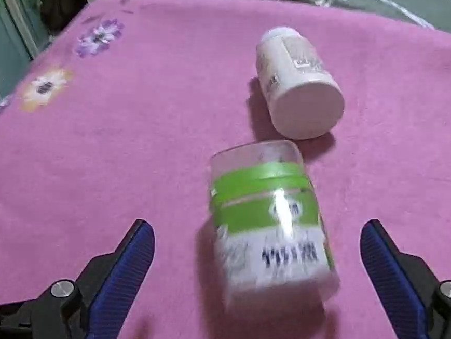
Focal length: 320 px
Which would a lidar pulse from the camera bounce back from later: the jar or the bottle at pixel (x=299, y=86)?

the bottle

Suppose the bottle at pixel (x=299, y=86) and a cup placed at the exact middle of the image trade positions. Which way does the cup travel, left or right?

right

Is the bottle at pixel (x=299, y=86) closer to the image's right edge than to its left edge?

yes

